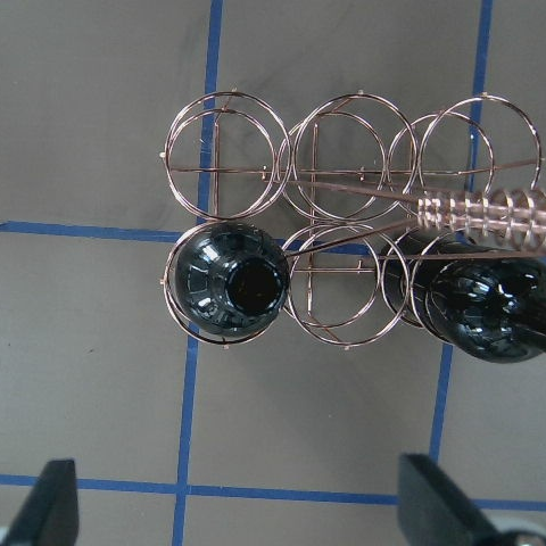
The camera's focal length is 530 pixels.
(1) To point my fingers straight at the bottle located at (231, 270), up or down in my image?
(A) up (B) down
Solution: A
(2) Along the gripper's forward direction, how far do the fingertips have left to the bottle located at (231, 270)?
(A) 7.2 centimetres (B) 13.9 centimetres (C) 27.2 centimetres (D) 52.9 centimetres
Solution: A
